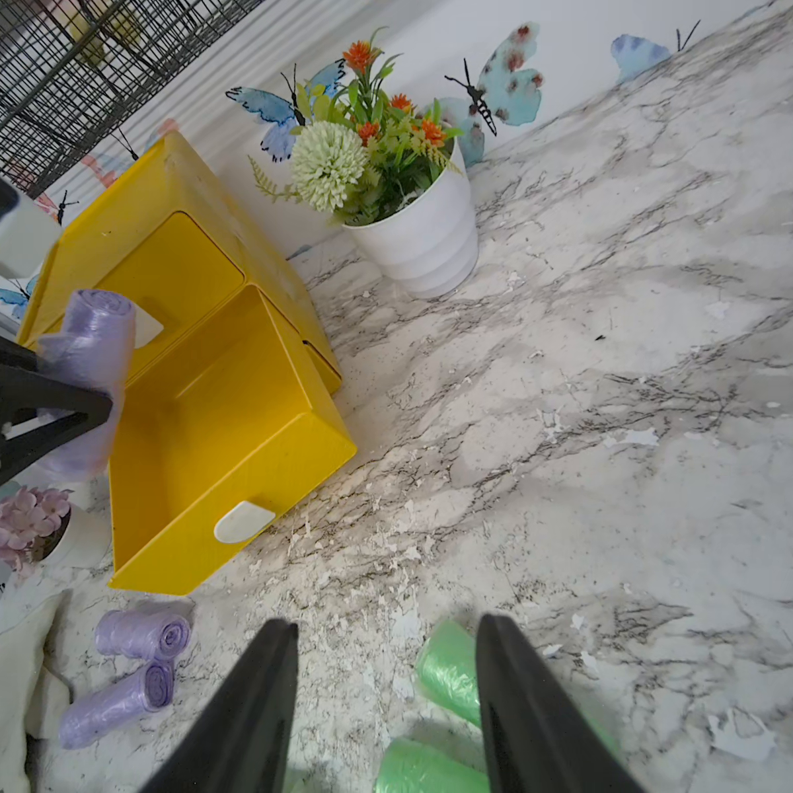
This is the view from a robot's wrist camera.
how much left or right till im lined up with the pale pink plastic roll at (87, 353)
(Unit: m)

Left 0.147 meters.

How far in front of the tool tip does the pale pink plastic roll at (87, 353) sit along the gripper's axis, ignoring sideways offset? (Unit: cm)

14.6 centimeters.

